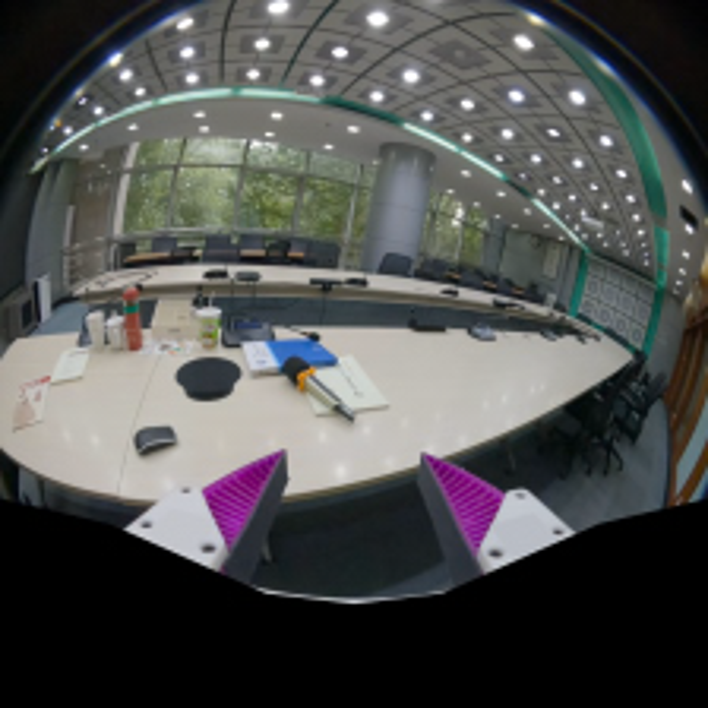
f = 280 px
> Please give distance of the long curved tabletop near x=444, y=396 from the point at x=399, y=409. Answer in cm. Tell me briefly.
Roughly 19.7 cm.
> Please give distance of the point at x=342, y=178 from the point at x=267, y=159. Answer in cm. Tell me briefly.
Roughly 179.7 cm.
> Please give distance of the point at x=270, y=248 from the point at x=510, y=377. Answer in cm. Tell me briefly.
Roughly 301.9 cm.
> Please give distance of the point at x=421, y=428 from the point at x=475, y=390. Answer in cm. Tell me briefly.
Roughly 36.7 cm.
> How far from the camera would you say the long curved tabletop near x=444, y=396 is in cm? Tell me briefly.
87.5 cm.
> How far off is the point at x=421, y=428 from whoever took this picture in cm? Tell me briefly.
Around 70.2 cm.
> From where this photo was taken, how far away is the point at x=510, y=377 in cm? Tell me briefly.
About 111.4 cm.
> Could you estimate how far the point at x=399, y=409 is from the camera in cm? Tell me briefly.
The camera is 77.1 cm from the point at x=399, y=409.
